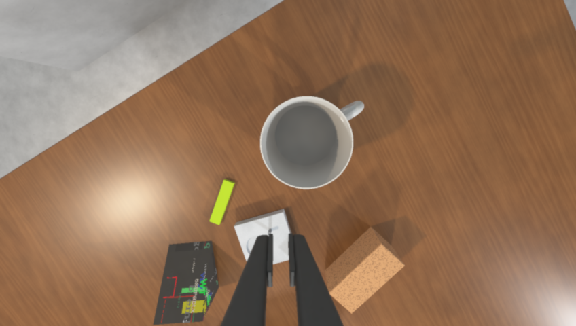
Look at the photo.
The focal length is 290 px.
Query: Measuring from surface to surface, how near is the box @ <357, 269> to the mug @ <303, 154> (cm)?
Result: approx. 10.8 cm
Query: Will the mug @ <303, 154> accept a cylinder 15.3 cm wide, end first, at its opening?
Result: no
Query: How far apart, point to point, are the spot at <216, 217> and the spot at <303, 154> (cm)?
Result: approx. 14.3 cm
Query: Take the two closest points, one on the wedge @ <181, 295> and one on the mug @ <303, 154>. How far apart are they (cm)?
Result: approx. 15.3 cm
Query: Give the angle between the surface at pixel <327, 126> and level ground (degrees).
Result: approx. 0°
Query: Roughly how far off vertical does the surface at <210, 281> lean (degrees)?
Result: approx. 0°
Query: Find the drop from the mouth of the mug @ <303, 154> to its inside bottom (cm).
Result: approx. 10.4 cm
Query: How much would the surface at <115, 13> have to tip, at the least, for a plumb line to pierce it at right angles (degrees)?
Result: approx. 90°
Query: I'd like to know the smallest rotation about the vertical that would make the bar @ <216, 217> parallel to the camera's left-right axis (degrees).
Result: approx. 69°
